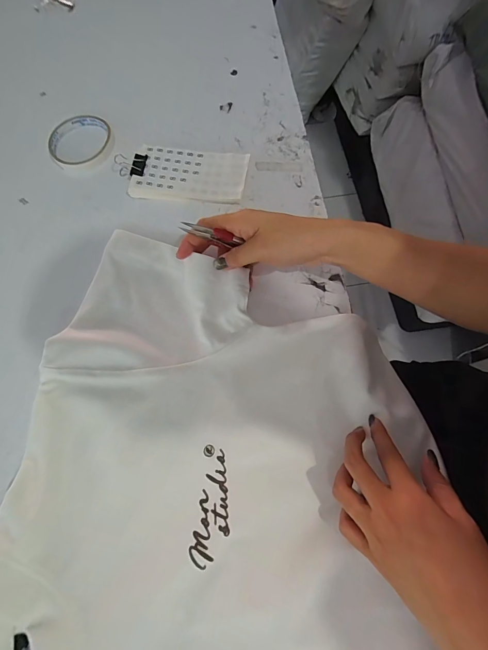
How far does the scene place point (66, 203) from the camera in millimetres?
421

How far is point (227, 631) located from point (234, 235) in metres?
0.349

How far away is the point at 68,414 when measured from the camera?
13.08 inches

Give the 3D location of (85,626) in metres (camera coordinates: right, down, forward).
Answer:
(-0.133, 0.253, 0.278)

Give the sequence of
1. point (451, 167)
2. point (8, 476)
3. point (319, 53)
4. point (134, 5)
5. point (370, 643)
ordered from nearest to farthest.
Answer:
point (370, 643)
point (8, 476)
point (134, 5)
point (451, 167)
point (319, 53)

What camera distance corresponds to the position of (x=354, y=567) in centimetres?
27.7

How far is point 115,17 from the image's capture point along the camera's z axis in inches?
21.17

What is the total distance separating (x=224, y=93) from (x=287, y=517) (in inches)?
21.16

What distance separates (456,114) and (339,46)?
0.506 m

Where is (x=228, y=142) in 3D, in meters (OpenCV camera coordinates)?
(-0.021, -0.247, 0.450)

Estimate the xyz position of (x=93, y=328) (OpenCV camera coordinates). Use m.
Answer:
(-0.163, 0.004, 0.361)

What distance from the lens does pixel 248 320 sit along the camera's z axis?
35.5cm

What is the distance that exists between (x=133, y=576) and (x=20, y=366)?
0.233m

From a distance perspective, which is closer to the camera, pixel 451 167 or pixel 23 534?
pixel 23 534

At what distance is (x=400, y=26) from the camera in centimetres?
95.0

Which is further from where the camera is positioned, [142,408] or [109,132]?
[109,132]

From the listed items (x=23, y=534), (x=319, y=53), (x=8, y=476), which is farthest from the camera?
(x=319, y=53)

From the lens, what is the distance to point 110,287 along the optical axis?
1.250ft

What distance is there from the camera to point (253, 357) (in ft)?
1.129

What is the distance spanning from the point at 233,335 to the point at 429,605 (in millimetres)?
255

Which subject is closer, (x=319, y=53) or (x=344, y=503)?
(x=344, y=503)

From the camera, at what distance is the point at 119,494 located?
310mm

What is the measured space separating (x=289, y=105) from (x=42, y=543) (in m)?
0.583
